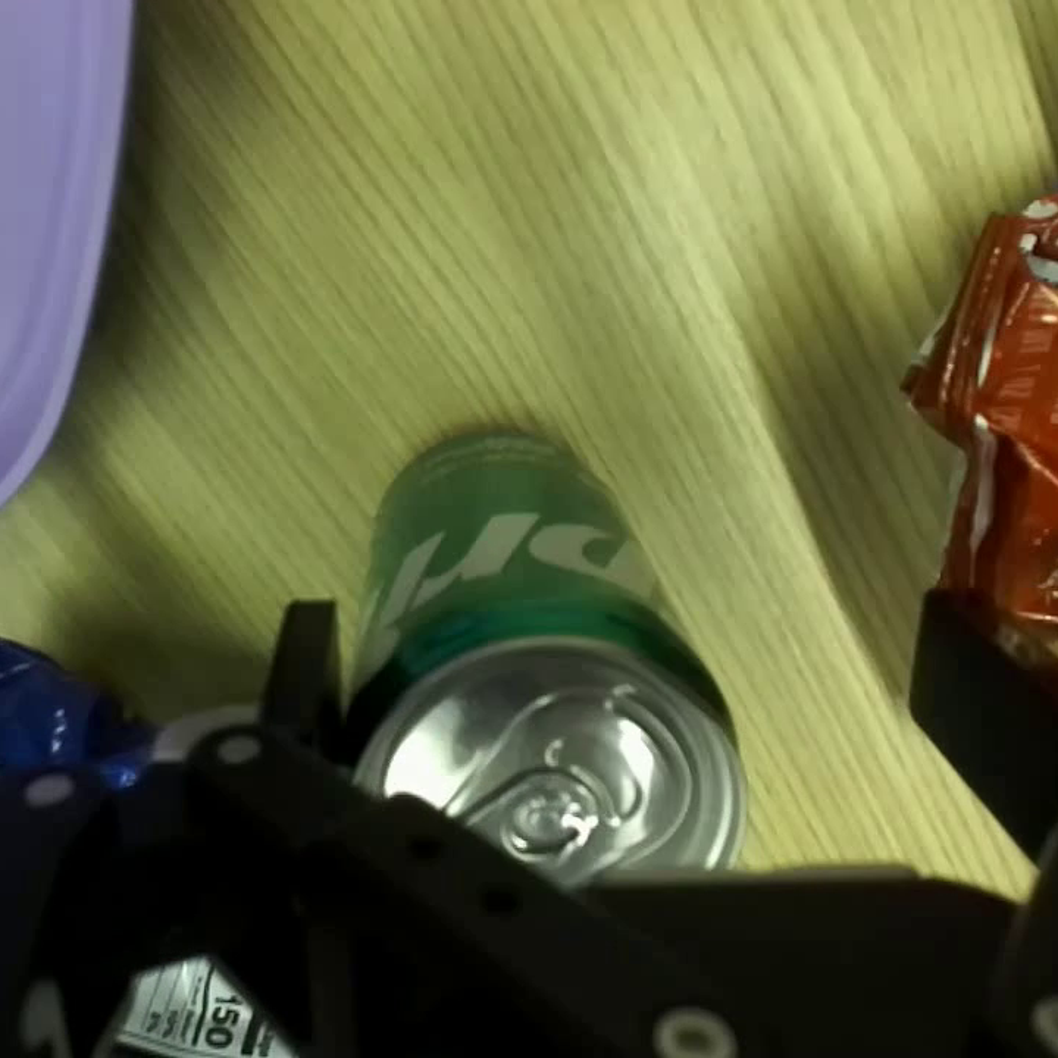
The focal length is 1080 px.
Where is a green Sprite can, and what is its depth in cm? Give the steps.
Pixel: (538, 714)
Edges: (354, 681), (682, 639)
Span in the image = sqrt((682 - 354)^2 + (681 - 639)^2) = 331 px
Real span ≈ 4.5 cm
Depth = focal length * real span / span in the image = 1080 * 4.5 / 331 = 14.7 cm
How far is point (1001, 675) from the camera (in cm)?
13.8
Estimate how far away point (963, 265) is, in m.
0.219
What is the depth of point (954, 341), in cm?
18.9
